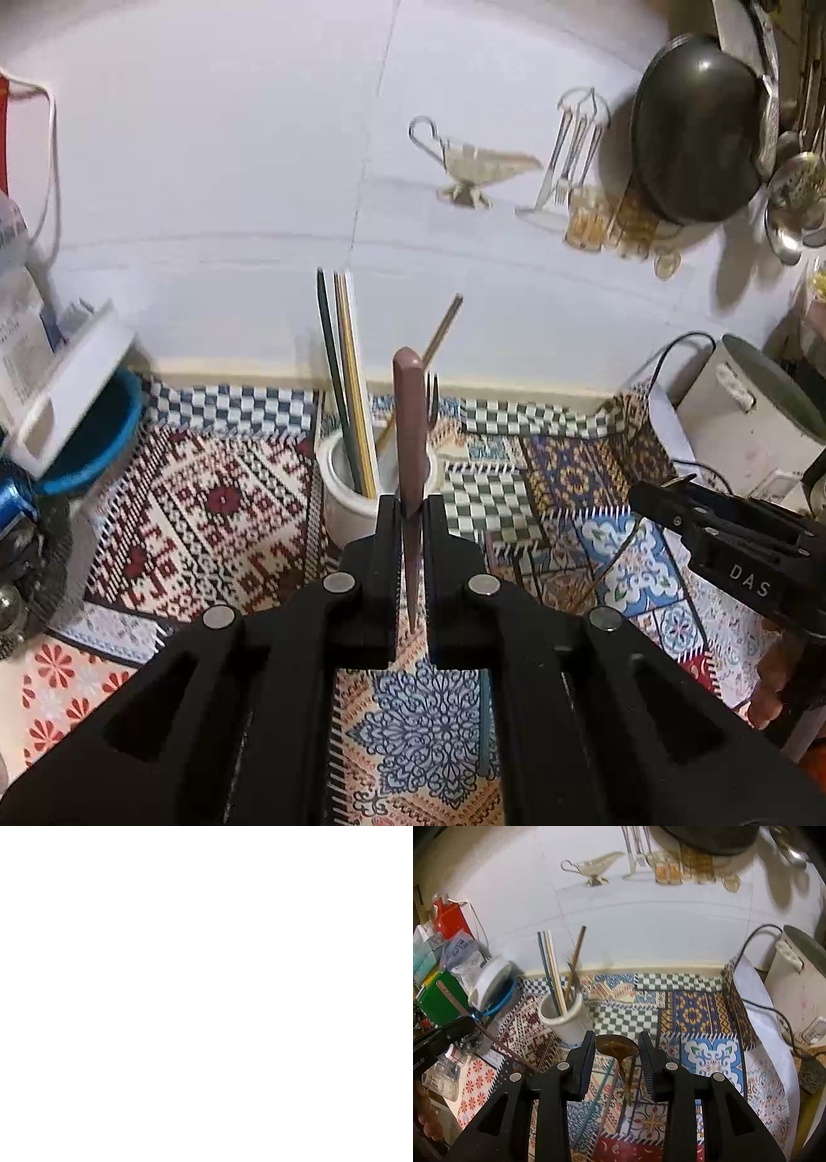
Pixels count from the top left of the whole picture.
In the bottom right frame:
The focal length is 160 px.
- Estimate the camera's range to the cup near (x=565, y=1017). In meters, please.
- 0.255 meters
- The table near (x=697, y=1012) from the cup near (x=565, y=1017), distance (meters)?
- 0.268 meters
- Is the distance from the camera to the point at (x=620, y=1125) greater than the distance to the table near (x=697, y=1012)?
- no
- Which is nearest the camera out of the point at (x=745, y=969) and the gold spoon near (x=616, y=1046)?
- the gold spoon near (x=616, y=1046)
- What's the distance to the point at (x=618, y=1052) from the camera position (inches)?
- 4.4 inches
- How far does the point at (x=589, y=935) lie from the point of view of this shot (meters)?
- 0.362 meters
